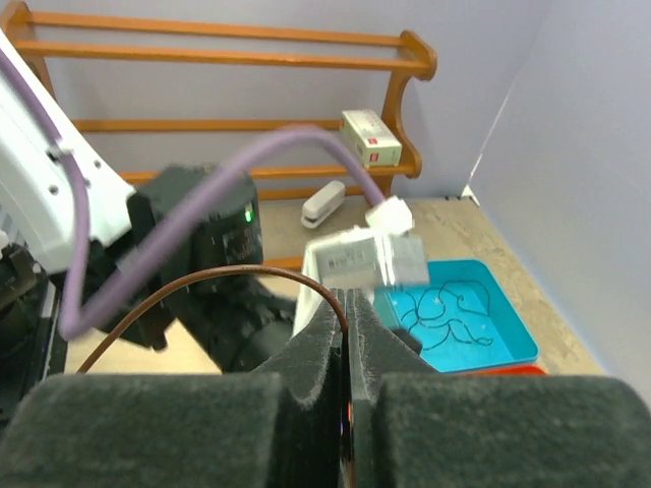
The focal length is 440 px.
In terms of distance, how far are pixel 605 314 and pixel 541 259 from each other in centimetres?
14.6

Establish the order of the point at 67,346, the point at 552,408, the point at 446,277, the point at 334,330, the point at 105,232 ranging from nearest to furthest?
the point at 552,408, the point at 334,330, the point at 105,232, the point at 67,346, the point at 446,277

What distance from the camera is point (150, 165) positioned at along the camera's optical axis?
69.4 cm

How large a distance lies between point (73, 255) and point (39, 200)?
0.036 meters

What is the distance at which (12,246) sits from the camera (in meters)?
0.430

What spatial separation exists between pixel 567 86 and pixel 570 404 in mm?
783

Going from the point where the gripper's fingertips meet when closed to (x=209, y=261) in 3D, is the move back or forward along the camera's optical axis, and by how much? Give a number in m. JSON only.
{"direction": "forward", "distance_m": 0.085}

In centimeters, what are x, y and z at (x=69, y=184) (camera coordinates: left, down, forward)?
(15.1, -3.5, 26.9)

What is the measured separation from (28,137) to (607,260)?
0.687 meters

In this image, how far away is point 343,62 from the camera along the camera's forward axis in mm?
546

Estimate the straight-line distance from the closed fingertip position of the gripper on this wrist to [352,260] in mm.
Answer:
53

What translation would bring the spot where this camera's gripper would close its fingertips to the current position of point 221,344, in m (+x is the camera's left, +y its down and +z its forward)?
(0.067, 0.041, 0.111)

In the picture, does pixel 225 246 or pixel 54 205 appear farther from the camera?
pixel 54 205

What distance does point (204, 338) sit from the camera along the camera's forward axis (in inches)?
10.60

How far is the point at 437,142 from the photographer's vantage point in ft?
2.784

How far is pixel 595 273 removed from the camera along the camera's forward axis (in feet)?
2.099

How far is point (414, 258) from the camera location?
204 mm

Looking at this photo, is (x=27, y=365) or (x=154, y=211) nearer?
(x=154, y=211)

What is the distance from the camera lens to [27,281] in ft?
1.483

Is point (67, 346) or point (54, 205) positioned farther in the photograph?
point (67, 346)

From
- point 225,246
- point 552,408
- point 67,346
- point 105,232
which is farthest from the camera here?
point 67,346

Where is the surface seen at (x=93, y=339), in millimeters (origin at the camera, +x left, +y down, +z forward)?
(276, 114, 538)

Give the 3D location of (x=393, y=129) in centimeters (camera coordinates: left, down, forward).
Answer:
(-10.6, -17.9, 68.9)

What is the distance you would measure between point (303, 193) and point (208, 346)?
0.541 meters

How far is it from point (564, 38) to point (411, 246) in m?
0.662

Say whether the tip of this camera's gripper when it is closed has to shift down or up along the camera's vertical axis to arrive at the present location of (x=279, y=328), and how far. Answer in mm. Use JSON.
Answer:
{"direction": "down", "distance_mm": 31}

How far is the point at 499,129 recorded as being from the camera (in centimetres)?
83.2
